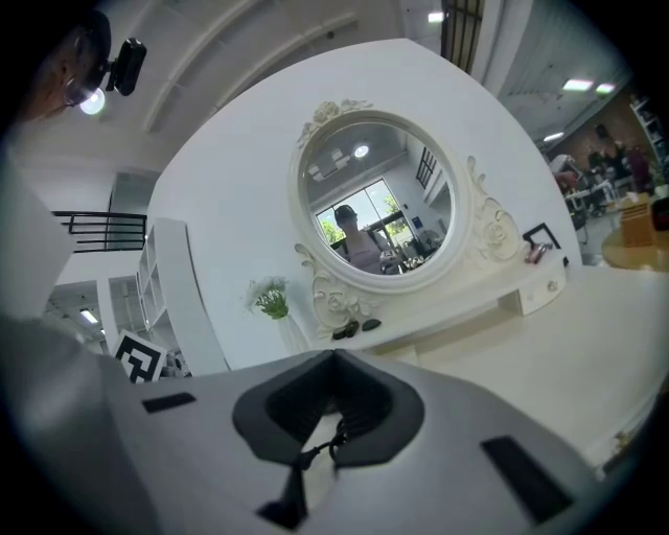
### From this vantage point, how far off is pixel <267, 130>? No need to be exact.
57cm

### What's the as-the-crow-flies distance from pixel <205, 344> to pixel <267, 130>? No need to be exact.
126cm

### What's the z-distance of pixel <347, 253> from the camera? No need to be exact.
48cm

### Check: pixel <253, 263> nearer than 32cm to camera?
no

